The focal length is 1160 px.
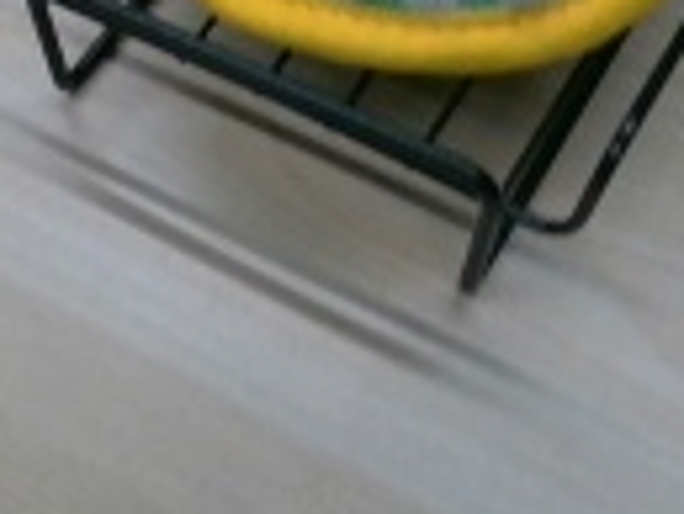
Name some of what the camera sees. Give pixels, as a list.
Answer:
- low black wire rack [283,76]

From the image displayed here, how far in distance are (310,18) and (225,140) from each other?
0.06 meters

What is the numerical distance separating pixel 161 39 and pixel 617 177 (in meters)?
0.11

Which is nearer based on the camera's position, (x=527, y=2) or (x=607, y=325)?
(x=527, y=2)

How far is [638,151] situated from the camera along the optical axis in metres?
0.28

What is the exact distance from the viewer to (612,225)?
26.7cm

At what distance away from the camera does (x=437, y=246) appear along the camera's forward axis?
0.861 feet

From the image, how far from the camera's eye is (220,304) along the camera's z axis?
25.3cm

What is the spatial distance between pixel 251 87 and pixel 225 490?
0.268 feet

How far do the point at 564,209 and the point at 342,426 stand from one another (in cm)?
7.3

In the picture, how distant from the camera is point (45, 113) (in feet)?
0.90

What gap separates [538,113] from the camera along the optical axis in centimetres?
28.1

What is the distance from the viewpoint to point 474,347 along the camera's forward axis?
9.87 inches

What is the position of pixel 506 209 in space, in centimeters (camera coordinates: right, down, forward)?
(3.0, -0.9, 22.5)

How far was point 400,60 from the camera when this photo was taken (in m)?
0.22

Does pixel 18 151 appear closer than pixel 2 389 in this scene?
No

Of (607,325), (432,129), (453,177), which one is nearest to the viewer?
(453,177)

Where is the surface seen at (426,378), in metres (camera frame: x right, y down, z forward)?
(0.017, 0.026, 0.247)
